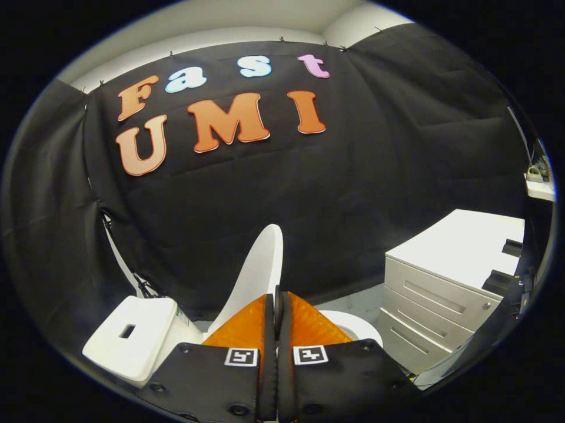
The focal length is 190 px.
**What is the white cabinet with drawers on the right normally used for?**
It is normally used for storing things such as papers and office supplies.

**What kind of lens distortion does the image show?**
Strong fisheye distortion with dark corners

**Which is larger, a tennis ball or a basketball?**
A basketball is larger than a tennis ball.

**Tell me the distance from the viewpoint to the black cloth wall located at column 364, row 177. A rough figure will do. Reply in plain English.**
The camera is separated from the black cloth wall located at column 364, row 177 by 116 cm.

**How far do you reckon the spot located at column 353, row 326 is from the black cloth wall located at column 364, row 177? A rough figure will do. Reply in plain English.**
The distance separating the spot located at column 353, row 326 and the black cloth wall located at column 364, row 177 is roughly 102 cm.

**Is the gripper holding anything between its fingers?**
No, the fingers appear closed with nothing visible held between them.

